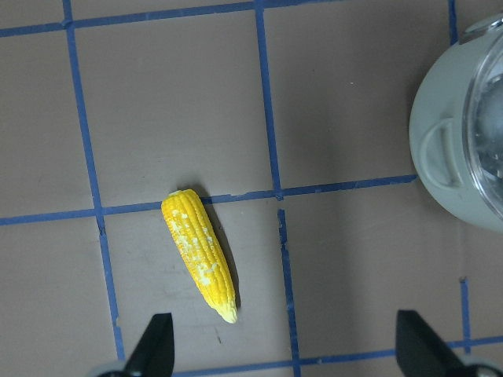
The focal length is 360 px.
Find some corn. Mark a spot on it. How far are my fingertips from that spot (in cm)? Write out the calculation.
Where the fingertips would meet: at (281, 320), depth ≈ 16.0 cm
Corn: at (185, 216), depth ≈ 44.2 cm
Ahead = object depth − fingertip depth = 44.2 − 16.0 = 28.2 cm
Right of the fingertips ≈ -9.5 cm
Down from the fingertips ≈ -2.5 cm
Distance = √(ahead² + right² + down²) = √(28.2² + (-9.5)² + (-2.5)²) = 29.9 cm
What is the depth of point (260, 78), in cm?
47.0
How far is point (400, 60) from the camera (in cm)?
46.9
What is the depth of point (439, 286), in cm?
50.1
